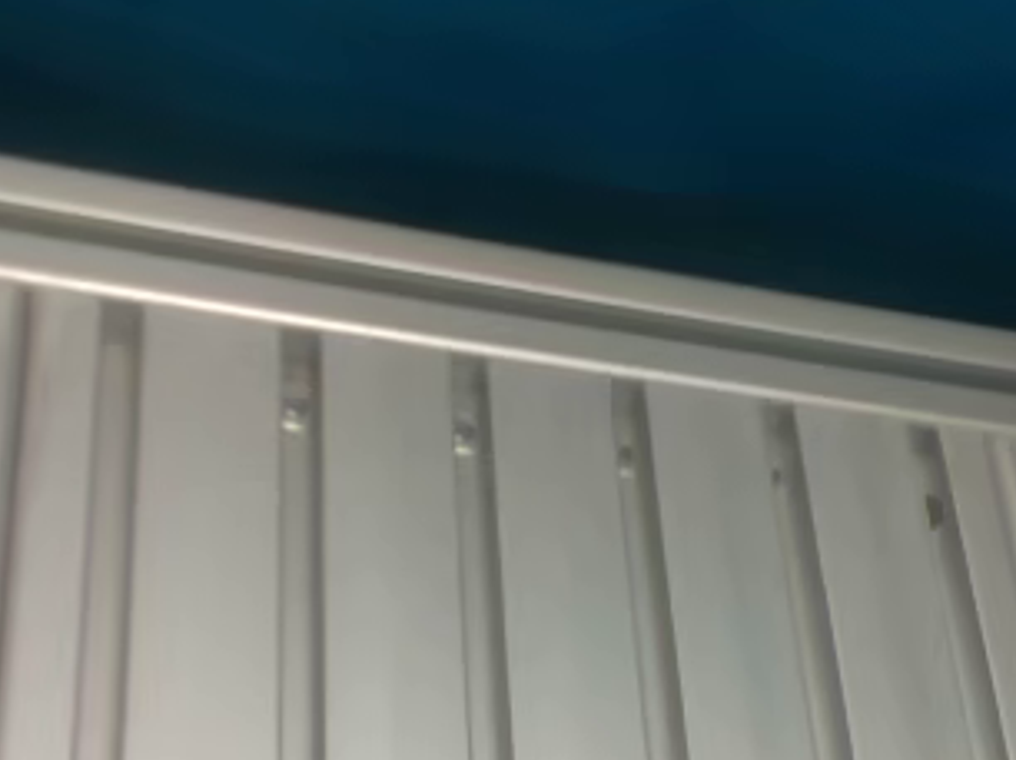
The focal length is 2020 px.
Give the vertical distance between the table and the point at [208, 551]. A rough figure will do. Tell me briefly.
It's 0 cm up.

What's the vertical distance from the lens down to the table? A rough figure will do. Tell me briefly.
It's 36 cm up.

